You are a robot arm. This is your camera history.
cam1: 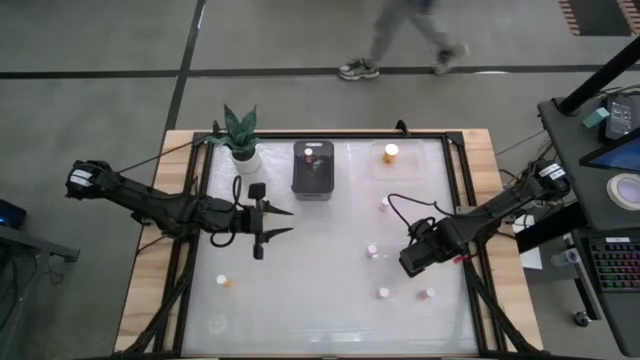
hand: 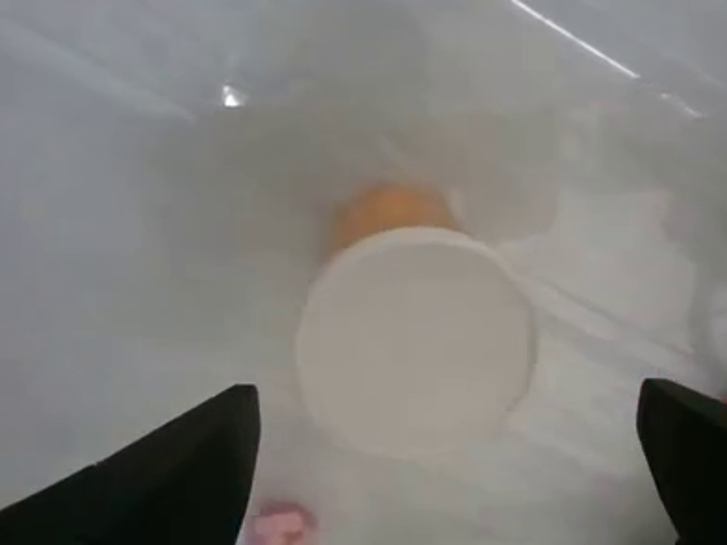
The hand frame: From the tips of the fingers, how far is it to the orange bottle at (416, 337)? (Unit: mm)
17 mm.
